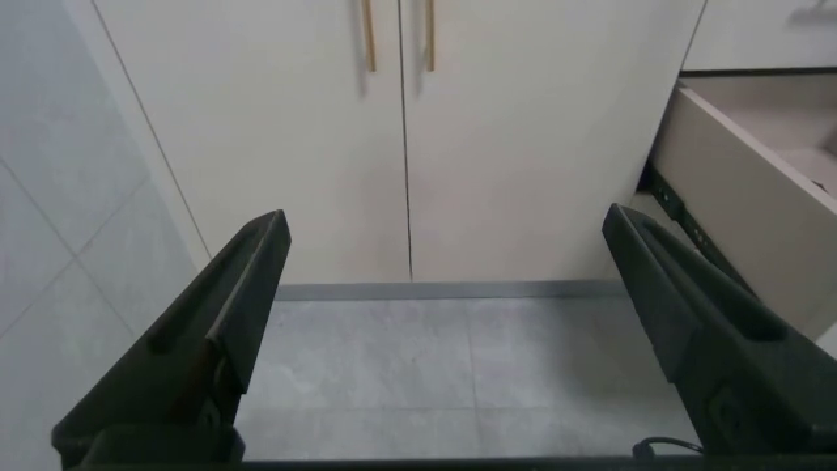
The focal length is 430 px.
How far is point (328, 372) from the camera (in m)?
0.901
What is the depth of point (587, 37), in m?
0.583
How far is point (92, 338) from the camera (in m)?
0.603
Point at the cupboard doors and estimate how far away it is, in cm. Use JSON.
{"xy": [523, 131], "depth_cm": 68.1}
